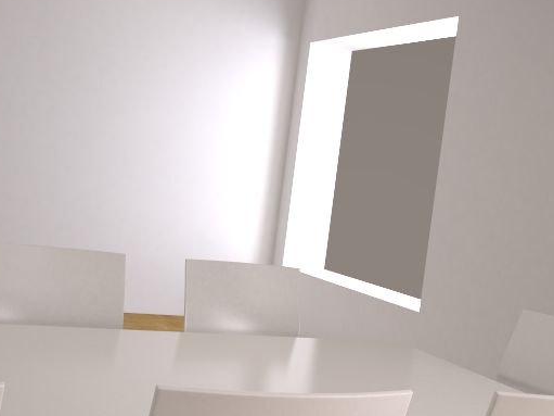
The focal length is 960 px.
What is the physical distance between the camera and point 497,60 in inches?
225

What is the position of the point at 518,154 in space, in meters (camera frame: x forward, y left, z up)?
(5.42, -1.38, 0.31)

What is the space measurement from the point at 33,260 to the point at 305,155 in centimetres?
505

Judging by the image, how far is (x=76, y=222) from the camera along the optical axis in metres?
7.90

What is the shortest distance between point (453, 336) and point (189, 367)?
3.42 meters

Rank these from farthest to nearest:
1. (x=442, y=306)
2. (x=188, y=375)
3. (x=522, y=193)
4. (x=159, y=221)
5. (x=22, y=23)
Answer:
(x=159, y=221) > (x=22, y=23) > (x=442, y=306) > (x=522, y=193) > (x=188, y=375)

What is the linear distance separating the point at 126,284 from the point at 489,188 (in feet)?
11.7

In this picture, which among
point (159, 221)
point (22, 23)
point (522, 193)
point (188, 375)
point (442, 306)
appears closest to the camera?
point (188, 375)

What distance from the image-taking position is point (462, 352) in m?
5.72

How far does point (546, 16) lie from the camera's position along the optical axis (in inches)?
209

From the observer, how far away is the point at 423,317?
617cm

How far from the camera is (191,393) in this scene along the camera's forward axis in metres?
1.54

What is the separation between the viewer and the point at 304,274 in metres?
7.94

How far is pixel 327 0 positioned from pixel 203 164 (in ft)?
5.66

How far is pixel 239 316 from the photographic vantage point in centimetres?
373

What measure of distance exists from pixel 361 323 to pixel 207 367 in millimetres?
4315

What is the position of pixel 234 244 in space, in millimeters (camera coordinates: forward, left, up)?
(8431, 363, -323)

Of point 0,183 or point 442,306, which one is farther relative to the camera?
point 0,183

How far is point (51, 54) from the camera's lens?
25.4 ft

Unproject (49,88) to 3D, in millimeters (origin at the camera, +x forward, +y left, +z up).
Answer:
(7747, 1767, 927)

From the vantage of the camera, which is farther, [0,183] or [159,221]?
[159,221]

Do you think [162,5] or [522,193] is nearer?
[522,193]

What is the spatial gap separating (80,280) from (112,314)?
16 centimetres
